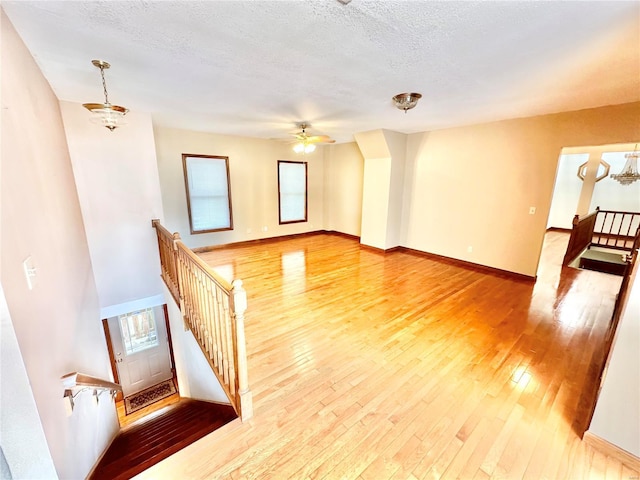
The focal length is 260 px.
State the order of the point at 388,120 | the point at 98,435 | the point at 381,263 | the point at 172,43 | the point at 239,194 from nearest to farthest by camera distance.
the point at 172,43, the point at 98,435, the point at 388,120, the point at 381,263, the point at 239,194

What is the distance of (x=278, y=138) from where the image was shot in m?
6.01

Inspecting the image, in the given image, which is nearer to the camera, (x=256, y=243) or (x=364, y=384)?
(x=364, y=384)

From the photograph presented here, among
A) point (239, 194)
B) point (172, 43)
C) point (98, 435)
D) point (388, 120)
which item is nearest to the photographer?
point (172, 43)

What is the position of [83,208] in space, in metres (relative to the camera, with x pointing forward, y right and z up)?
(3.24, -2.98, 0.40)

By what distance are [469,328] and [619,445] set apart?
1.33m

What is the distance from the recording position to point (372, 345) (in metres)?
2.53

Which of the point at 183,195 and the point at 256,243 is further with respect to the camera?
the point at 256,243

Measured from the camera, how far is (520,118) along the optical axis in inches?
152

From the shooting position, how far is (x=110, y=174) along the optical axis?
3.36m

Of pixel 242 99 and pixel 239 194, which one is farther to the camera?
pixel 239 194

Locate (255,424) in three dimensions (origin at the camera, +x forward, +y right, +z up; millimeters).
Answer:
(1720, -431, -1232)

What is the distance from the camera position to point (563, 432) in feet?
5.51

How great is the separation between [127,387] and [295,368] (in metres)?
4.43

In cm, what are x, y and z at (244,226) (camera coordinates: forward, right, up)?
(616, -180, 32)

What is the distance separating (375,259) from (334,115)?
2784mm

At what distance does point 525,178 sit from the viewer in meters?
3.95

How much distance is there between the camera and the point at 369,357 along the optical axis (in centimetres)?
236

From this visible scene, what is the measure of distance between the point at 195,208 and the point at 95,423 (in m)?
3.98

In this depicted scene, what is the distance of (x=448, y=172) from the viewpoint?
482cm

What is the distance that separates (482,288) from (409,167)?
278cm

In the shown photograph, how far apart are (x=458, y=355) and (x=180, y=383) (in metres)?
4.38

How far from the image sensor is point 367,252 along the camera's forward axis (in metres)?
5.69
